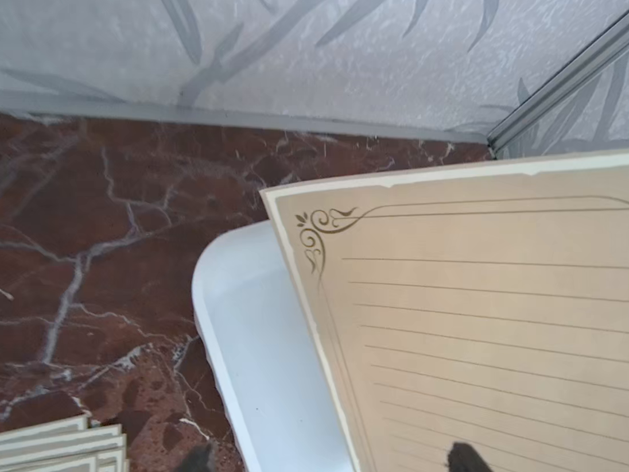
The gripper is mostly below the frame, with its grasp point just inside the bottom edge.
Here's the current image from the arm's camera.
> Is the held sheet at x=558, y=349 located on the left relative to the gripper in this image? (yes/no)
No
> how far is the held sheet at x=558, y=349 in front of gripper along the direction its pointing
4.6 cm along the approach axis.
